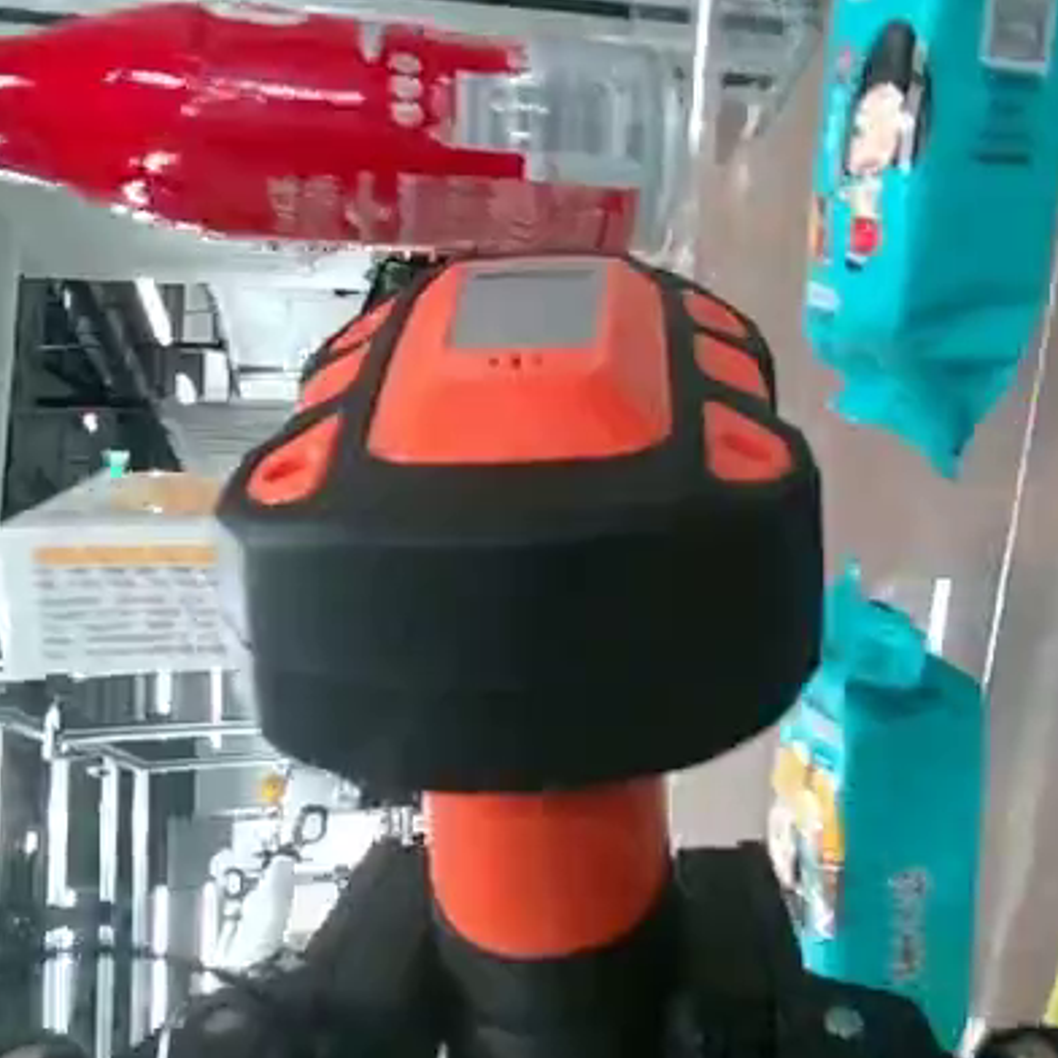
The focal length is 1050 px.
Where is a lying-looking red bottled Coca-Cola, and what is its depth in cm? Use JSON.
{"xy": [168, 114], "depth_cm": 22.7}
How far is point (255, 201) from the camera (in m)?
0.238
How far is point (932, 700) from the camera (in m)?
0.215
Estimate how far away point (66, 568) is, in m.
0.241
